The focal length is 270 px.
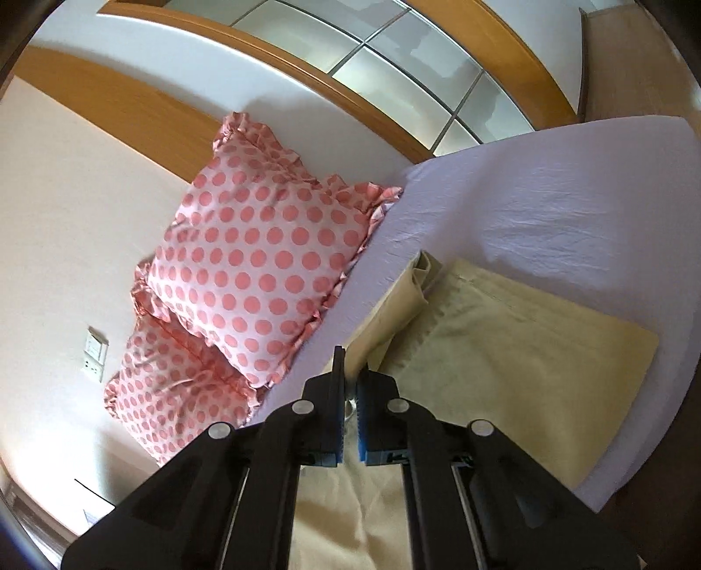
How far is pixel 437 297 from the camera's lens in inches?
8.43

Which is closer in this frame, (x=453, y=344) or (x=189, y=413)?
(x=453, y=344)

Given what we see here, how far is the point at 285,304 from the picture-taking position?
16.29 inches

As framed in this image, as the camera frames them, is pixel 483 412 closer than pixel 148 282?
Yes

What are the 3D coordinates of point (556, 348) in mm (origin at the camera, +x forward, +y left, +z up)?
(105, -105, -32)

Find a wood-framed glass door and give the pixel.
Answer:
[394, 56]

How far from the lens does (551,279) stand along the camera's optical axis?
129 mm

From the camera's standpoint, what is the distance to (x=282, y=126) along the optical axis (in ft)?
1.804

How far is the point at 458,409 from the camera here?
13.9 centimetres

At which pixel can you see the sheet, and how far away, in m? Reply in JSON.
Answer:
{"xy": [569, 210], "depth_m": 0.133}

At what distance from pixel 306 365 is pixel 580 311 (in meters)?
0.347

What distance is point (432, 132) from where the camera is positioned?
978 millimetres

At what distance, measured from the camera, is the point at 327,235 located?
414mm

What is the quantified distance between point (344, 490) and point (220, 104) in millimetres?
759

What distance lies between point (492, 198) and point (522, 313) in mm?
130

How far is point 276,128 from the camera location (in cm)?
54.8

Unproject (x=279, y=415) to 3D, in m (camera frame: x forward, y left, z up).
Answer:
(0.074, 0.022, -0.040)

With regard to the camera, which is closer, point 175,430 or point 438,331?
point 438,331

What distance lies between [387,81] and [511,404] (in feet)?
3.861
